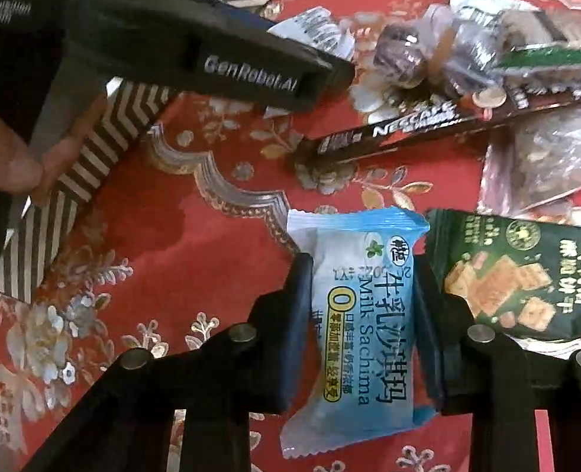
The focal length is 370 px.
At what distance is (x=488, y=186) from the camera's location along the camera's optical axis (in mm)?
145

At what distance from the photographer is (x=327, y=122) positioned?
185mm

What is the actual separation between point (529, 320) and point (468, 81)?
0.108m

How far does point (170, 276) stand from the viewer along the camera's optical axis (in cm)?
17.4

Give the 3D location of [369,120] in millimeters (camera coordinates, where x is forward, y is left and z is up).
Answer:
(178, -40, 60)

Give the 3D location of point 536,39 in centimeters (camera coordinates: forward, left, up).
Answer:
(10.1, -9.2, 7.3)

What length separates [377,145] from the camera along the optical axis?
147 millimetres

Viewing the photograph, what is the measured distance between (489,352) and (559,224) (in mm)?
90

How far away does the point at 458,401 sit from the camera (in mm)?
65

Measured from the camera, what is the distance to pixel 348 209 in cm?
16.3

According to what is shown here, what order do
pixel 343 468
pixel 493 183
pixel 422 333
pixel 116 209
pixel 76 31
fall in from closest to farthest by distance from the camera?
pixel 76 31 < pixel 422 333 < pixel 343 468 < pixel 493 183 < pixel 116 209

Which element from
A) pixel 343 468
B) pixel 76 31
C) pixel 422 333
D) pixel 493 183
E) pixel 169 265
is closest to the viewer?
pixel 76 31

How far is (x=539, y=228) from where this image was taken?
12.3 cm

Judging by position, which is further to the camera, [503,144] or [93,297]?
[93,297]

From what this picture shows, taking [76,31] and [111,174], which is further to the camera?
[111,174]

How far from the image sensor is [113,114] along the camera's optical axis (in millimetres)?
192

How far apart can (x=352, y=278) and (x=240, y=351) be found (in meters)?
0.044

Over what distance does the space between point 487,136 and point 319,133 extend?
0.282 feet

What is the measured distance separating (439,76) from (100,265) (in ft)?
0.679

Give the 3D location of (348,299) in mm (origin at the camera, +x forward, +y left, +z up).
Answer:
(108, -17, -19)

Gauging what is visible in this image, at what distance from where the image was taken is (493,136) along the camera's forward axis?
0.144 m

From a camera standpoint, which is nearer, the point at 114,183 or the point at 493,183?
the point at 493,183

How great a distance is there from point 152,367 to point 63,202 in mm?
160
